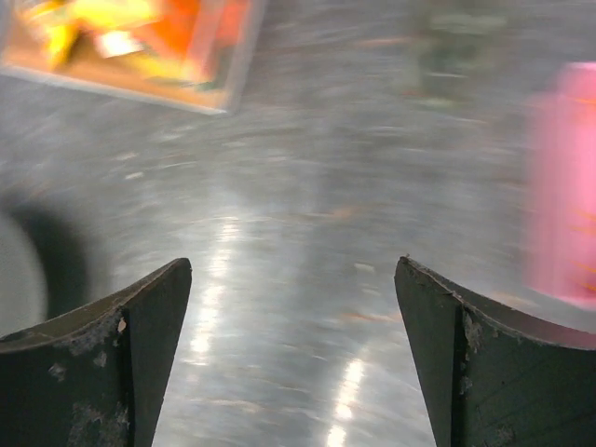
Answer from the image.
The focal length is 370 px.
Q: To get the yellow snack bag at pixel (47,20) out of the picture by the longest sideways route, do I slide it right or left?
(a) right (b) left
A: a
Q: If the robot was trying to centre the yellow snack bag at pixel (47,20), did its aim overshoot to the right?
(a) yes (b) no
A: a
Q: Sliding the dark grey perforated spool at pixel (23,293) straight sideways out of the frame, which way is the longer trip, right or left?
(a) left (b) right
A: b
